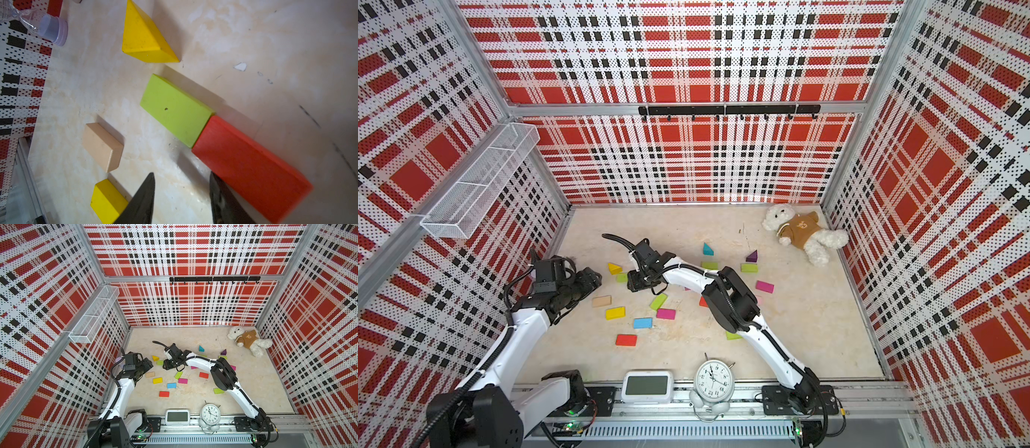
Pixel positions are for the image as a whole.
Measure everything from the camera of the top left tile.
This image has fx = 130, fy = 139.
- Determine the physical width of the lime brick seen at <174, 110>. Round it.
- approximately 3 cm
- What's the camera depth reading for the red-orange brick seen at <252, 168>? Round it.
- approximately 7 cm
